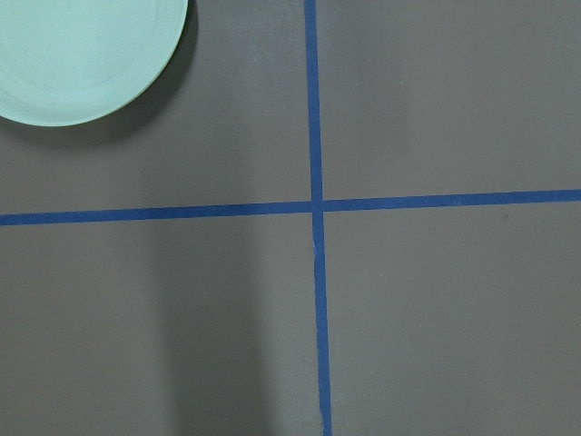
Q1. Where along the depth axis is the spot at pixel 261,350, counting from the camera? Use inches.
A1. About 14.8 inches

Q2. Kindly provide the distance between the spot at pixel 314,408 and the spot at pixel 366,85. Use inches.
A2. About 11.4 inches

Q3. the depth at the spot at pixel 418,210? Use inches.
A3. About 14.5 inches

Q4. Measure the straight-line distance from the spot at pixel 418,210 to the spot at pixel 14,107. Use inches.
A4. About 14.2 inches

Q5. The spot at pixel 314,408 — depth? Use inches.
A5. About 14.8 inches

